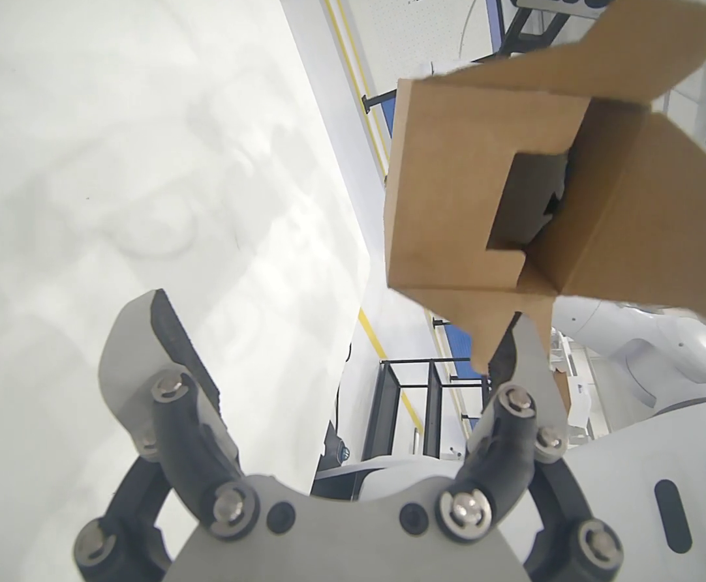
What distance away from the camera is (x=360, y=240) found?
2.230 feet

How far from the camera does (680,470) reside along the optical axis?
289 millimetres

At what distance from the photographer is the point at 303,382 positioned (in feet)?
1.37

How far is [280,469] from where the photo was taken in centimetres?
35.0

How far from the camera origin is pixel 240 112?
349mm

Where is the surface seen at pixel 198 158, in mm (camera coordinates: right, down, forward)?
(-144, -123, 286)

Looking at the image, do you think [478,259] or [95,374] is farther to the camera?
[95,374]

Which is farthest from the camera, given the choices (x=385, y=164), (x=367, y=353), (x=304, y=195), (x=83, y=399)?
(x=385, y=164)

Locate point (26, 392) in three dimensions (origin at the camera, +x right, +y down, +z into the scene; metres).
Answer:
(-0.177, 0.055, 0.154)

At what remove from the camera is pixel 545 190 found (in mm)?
140

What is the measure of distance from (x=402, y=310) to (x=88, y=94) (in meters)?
2.92

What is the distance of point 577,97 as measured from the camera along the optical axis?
0.304 ft

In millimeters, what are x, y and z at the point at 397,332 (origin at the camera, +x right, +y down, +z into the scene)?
(391, 372, 2781)

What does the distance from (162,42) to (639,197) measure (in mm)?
355

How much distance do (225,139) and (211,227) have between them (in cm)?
10.1

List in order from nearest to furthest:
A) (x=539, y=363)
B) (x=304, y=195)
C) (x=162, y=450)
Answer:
1. (x=162, y=450)
2. (x=539, y=363)
3. (x=304, y=195)

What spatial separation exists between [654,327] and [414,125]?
559 mm

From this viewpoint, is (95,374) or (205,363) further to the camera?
(205,363)

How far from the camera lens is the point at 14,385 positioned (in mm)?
150

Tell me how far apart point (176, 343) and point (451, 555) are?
0.270ft

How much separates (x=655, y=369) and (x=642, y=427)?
0.13 meters

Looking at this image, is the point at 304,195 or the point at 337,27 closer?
the point at 304,195

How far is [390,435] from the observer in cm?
213.6
